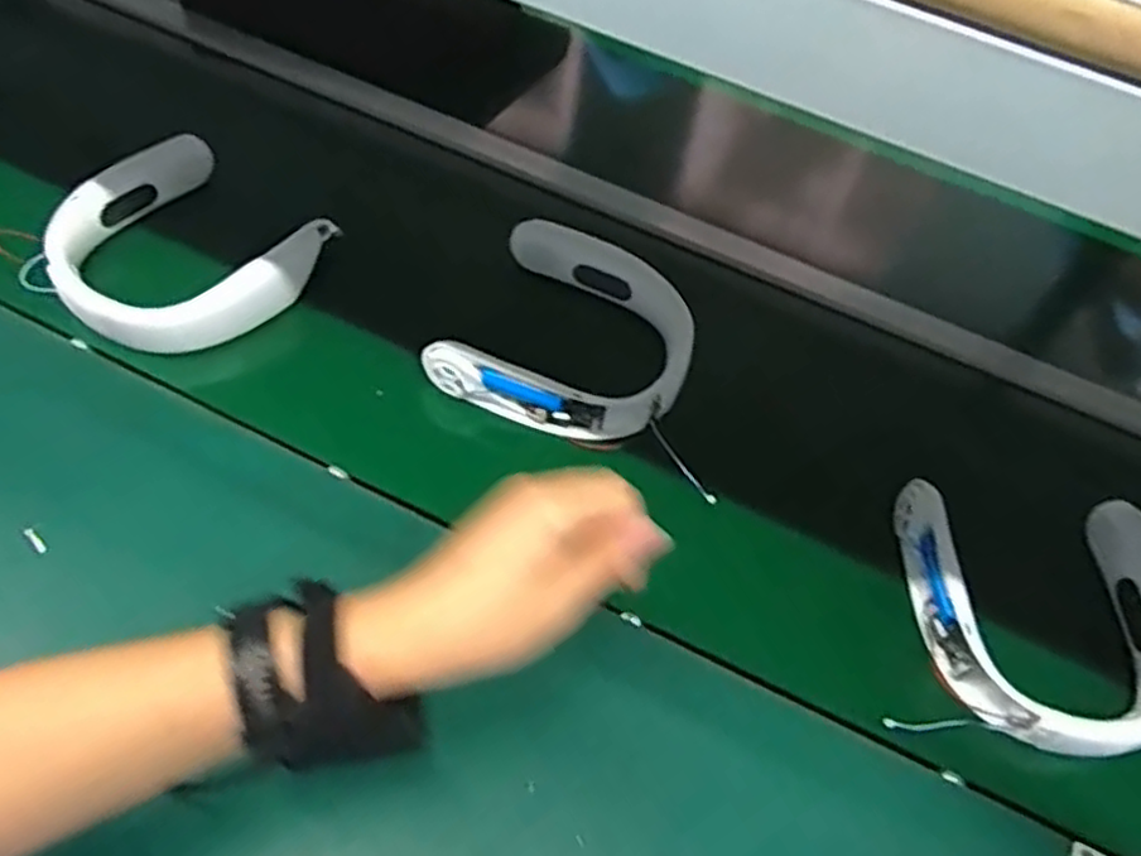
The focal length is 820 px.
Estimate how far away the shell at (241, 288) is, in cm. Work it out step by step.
Edge pixels: (77, 185), (279, 315)
Physical size: about 20.6 cm
Size in the image = sqrt((279 - 77)^2 + (315 - 185)^2) = 240 px
Depth = focal length * physical size / size in the image = 820 * 20.6 / 240 = 70.4 cm
